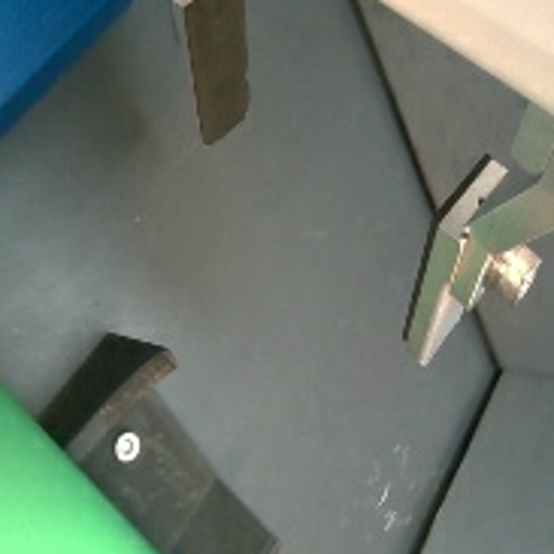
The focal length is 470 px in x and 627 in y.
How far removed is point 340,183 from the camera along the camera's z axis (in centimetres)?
29.5

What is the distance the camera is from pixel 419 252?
0.33 metres

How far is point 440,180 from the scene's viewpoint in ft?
1.07

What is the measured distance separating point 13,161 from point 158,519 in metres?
0.14

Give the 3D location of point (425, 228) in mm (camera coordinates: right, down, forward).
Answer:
(107, -26, 337)

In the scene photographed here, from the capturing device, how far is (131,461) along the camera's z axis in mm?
215

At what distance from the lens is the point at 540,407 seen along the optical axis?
360mm

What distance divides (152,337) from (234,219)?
2.51 inches

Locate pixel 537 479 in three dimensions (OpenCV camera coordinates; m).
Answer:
(0.192, 0.112, 0.336)

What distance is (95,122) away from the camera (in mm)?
217

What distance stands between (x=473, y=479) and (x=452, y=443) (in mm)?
25

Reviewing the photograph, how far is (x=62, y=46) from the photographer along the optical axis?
6.48 inches

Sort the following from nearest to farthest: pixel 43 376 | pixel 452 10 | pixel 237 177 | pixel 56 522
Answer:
pixel 452 10 → pixel 56 522 → pixel 43 376 → pixel 237 177

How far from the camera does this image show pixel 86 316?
0.21 metres

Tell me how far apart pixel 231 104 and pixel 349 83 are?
180mm

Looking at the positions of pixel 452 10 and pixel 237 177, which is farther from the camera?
pixel 237 177

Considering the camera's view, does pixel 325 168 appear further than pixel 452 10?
Yes

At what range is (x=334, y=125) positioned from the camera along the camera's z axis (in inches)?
11.52

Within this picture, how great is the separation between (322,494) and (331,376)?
0.178 ft

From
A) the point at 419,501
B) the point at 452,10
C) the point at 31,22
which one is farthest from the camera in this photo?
the point at 419,501

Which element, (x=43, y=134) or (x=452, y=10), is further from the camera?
(x=43, y=134)

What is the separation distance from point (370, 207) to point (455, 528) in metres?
0.18

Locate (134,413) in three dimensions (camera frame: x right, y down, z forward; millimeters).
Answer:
(-65, 47, 216)
